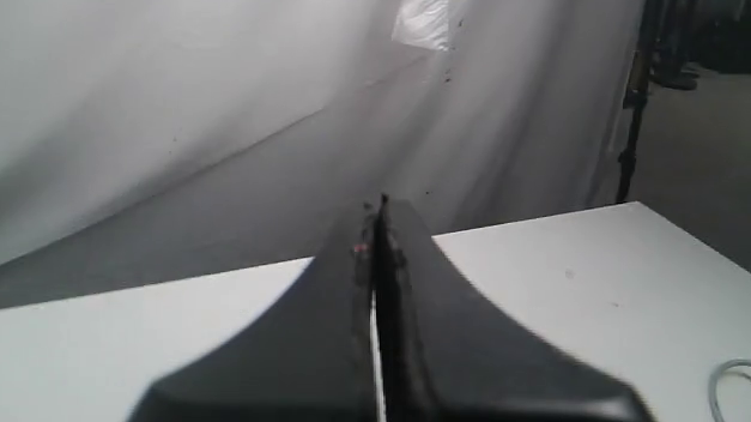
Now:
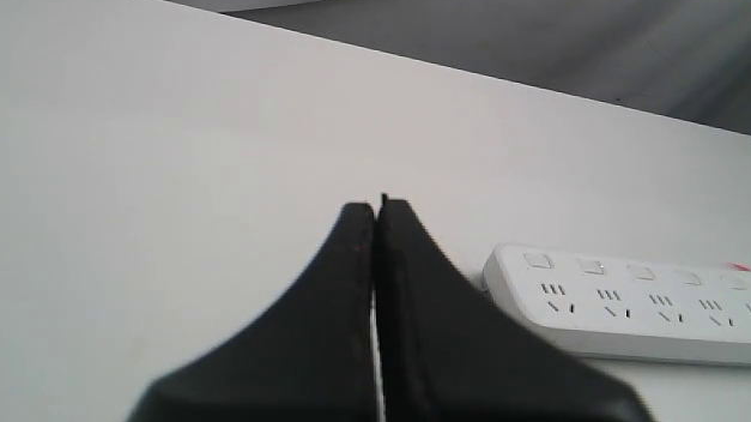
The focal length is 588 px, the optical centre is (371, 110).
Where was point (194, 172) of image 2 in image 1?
out of view
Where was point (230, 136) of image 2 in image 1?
out of view
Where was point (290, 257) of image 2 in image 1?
out of view
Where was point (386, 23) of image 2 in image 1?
[194, 207]
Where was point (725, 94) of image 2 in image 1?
[508, 158]
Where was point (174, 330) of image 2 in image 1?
out of view
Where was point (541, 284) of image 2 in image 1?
out of view
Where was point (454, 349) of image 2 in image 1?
on the gripper
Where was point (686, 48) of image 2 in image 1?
[465, 134]
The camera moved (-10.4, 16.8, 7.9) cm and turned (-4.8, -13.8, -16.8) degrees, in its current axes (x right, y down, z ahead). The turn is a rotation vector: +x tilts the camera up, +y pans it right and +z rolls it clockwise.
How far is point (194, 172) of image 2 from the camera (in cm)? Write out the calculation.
Match in image 1: out of view, so can't triangulate
Depth by eye ≈ 41.8 cm
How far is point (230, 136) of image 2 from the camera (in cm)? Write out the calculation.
Match in image 1: out of view, so can't triangulate
Depth by eye ≈ 46.5 cm
